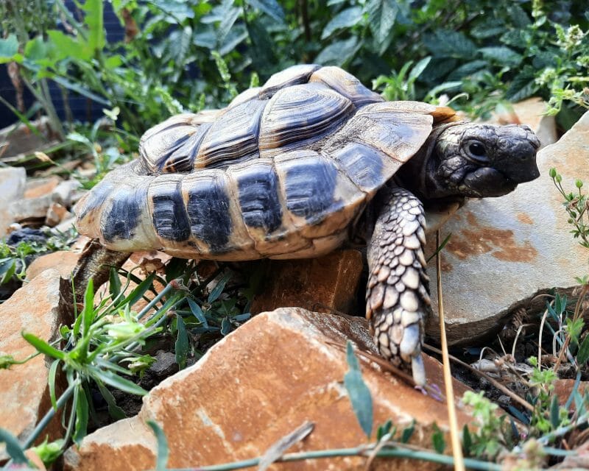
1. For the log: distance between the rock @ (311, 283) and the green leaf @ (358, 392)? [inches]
3.9 inches
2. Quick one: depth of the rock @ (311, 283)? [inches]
12.3 inches
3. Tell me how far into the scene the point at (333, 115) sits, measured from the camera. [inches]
12.4 inches
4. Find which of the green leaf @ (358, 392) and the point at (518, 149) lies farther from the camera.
the point at (518, 149)
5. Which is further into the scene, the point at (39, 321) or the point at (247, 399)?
the point at (39, 321)
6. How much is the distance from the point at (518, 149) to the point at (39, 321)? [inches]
9.1 inches
